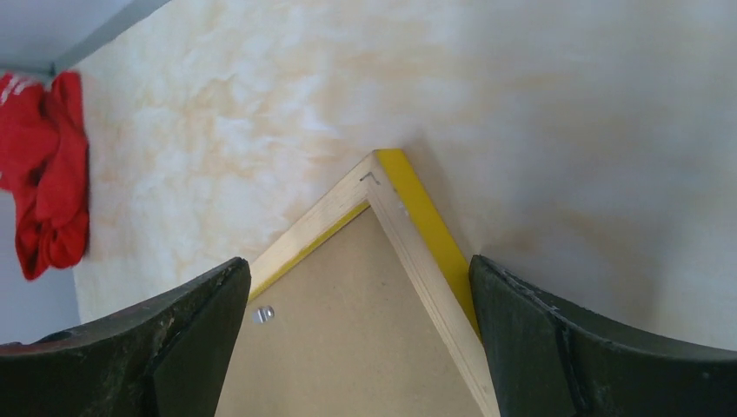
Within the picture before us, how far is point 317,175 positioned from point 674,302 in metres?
0.16

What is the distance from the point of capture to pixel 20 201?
462 mm

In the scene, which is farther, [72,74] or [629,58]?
[72,74]

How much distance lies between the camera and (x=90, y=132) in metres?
0.44

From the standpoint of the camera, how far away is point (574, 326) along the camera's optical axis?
79 mm

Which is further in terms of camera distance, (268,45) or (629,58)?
(268,45)

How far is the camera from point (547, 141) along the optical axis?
0.423 feet

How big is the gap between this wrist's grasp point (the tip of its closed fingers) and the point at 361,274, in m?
0.04

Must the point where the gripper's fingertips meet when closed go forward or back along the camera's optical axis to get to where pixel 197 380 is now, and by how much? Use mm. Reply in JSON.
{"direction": "back", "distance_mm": 48}

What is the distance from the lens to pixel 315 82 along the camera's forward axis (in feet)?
0.64

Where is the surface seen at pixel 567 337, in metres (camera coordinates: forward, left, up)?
(0.077, -0.041, -0.026)

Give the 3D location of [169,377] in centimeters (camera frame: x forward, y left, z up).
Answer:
(8.7, 4.7, -3.9)

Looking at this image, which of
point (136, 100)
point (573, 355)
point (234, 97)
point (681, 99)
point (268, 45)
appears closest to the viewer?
point (573, 355)

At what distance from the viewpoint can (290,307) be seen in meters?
0.23

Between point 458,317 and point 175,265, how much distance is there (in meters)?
0.28

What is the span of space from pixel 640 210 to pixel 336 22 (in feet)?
0.49

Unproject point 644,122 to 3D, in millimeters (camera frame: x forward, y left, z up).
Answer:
(111, -83, 26)

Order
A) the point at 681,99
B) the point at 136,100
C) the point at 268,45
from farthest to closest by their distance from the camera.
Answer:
the point at 136,100 > the point at 268,45 > the point at 681,99

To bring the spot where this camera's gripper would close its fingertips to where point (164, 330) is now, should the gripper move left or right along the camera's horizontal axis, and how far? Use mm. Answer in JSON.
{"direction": "left", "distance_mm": 42}

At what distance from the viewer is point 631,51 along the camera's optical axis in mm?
111

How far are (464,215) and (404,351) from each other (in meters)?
0.07

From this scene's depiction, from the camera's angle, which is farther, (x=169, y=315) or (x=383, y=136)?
(x=383, y=136)

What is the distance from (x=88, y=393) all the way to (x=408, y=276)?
0.12m

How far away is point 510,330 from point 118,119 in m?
0.42

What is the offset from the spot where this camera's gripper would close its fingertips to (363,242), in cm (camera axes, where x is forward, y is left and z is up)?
(3.3, -0.1, 0.5)

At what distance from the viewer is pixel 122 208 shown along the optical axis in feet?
1.32

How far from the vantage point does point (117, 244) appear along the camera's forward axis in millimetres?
427
